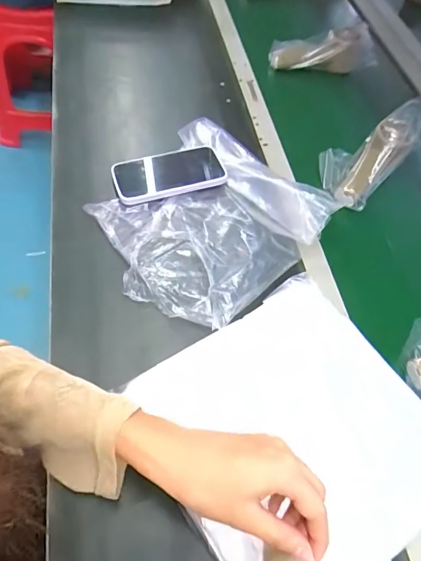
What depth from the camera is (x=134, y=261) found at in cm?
49.5

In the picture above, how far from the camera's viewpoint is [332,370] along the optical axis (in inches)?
17.72

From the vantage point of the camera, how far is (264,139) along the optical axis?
0.639 meters

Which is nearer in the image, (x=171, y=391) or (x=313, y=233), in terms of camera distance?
(x=171, y=391)

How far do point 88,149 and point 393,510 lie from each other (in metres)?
0.585

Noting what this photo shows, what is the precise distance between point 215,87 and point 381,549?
64.9 centimetres

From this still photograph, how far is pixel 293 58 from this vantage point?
0.726 metres

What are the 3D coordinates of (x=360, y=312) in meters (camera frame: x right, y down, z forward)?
(0.250, 0.053, 0.700)

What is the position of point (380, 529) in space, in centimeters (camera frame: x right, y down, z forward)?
(15.4, 22.5, 37.9)

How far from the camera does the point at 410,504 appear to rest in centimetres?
38.4

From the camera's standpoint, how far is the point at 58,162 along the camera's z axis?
61.7 centimetres

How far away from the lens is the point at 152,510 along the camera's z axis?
377 mm

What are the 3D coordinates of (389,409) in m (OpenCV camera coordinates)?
(0.182, 0.131, 0.426)

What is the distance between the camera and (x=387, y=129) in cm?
58.8

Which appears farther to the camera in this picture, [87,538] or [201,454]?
[87,538]

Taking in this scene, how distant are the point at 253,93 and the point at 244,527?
63.4cm

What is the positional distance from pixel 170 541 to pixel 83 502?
0.275ft

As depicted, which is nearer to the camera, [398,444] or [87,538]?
[87,538]

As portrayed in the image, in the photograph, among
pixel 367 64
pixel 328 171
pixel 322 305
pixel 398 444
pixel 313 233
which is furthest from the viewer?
pixel 367 64

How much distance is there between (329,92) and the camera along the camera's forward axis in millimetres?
770

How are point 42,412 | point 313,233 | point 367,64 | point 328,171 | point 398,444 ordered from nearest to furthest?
point 42,412 < point 398,444 < point 313,233 < point 328,171 < point 367,64

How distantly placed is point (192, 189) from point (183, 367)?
24.6cm

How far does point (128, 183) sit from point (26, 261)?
37.13 inches
